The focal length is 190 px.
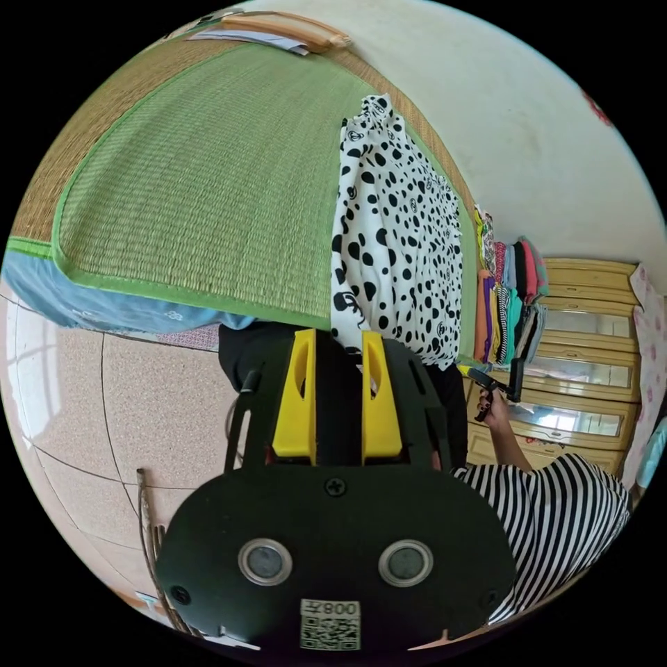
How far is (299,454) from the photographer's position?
0.06 meters

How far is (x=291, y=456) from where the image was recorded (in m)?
0.06

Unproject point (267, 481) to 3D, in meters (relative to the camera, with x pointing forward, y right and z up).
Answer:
(0.047, -0.021, -0.042)

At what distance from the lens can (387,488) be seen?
0.05 metres

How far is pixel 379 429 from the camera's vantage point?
0.229ft

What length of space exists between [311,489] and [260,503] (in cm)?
1.6

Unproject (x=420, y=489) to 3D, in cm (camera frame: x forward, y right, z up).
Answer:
(4.5, 2.4, -4.4)

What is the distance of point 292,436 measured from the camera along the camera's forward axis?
6.6cm

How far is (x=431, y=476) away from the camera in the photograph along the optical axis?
48 millimetres

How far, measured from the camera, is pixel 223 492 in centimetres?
4.2

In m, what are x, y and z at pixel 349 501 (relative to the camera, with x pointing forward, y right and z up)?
(0.043, 0.003, -0.045)

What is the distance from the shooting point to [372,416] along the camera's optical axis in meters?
0.07

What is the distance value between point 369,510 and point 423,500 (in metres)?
0.02

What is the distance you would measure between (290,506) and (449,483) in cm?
4.8

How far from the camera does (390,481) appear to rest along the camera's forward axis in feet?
0.16
